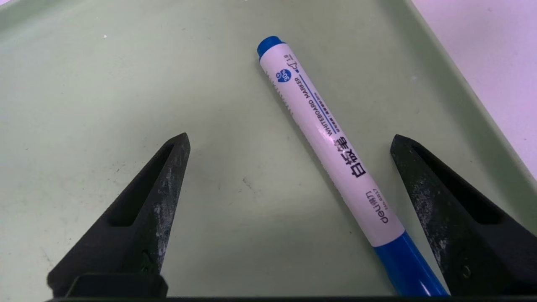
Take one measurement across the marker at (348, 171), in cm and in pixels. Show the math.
True size ≈ 1.5 cm
Edges: (333, 182), (362, 163)
Size in the image = √((362 - 333)² + (182 - 163)²) = 35 px
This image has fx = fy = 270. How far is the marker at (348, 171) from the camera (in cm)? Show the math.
Depth = focal length · true size / size in the image = 270 · 1.5 / 35 = 11.6 cm
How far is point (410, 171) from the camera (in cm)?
10.4
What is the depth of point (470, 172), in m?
0.124
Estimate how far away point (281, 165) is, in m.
0.135
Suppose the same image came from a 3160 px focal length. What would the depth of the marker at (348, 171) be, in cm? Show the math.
Depth = focal length · true size / size in the image = 3160 · 1.5 / 35 = 135.4 cm
